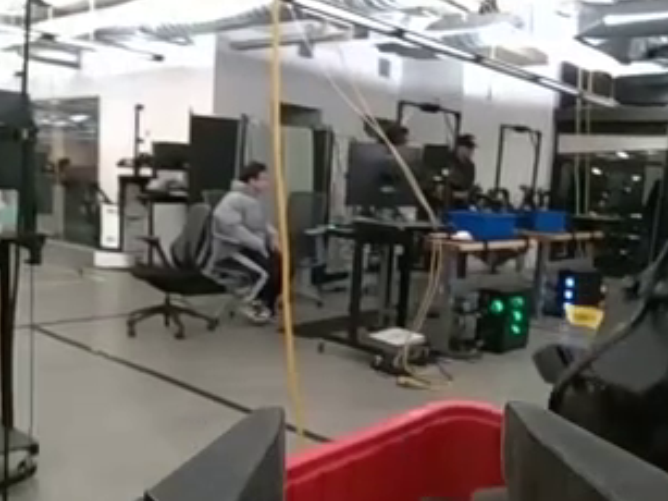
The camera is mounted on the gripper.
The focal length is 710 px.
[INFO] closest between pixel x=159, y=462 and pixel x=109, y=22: pixel x=159, y=462
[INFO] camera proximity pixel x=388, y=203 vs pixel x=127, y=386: pixel x=127, y=386
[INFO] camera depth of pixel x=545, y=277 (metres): 5.72
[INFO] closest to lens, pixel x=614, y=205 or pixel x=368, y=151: pixel x=368, y=151
